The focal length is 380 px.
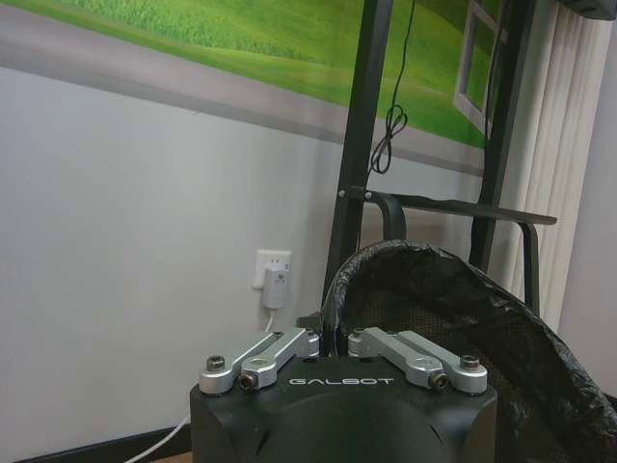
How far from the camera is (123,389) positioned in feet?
2.312

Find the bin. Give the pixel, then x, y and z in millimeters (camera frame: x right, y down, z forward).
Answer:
(463, 318), at (125, 68, 310)

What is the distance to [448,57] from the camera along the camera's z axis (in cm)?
103.3

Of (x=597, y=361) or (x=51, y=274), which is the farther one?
(x=597, y=361)

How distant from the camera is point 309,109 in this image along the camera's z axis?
2.706 feet

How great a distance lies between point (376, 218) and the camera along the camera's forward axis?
97.8 cm

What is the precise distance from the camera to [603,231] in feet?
4.067

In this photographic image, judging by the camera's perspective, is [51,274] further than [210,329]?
No

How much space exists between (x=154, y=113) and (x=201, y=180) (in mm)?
141

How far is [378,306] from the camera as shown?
299 millimetres

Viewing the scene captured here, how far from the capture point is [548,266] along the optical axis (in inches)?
47.76

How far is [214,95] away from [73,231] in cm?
34.3

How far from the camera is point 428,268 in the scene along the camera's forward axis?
300 millimetres

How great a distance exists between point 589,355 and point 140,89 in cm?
152.2

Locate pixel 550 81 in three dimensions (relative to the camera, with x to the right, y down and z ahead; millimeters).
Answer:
(685, -440, 1077)

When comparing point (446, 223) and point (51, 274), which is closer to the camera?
point (51, 274)

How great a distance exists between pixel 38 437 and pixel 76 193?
0.423m

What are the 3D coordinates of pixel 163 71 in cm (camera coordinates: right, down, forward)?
(-25.8, -28.5, 65.5)
